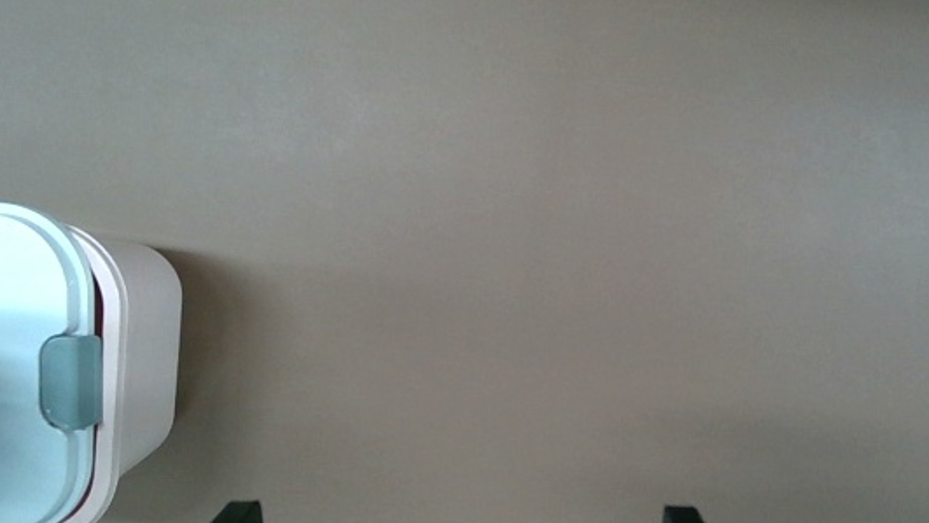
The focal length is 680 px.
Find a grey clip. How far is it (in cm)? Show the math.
Pixel: (70, 380)
Opposite edges: (70, 334), (70, 431)
Size in the image = 431 - 334 = 97 px
Actual size ≈ 6.7 cm
Depth = focal length × actual size / size in the image = 680 × 6.7 / 97 = 47.0 cm
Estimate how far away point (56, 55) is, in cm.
60.0
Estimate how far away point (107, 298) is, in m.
0.470
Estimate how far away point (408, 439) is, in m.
0.617
